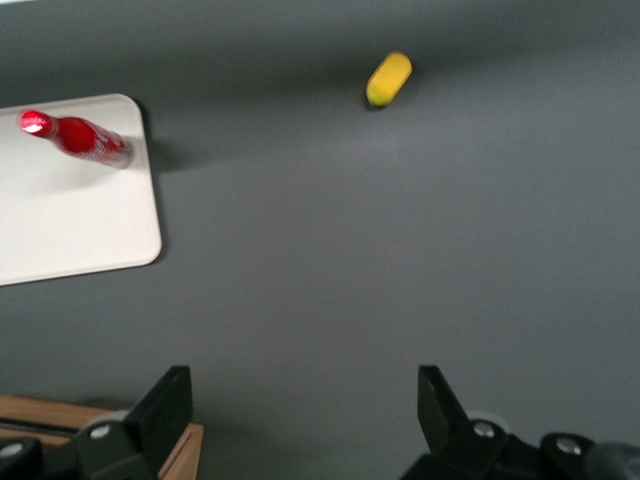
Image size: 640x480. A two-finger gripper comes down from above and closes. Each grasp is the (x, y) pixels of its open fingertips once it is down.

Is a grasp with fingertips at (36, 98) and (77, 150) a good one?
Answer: Yes

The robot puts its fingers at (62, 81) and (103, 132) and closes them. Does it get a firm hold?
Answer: No

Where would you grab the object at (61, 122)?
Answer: [[42, 157], [74, 109]]

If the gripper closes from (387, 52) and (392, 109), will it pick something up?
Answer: Yes

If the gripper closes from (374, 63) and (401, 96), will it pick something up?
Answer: Yes

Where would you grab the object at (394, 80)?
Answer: [[370, 69], [403, 94]]

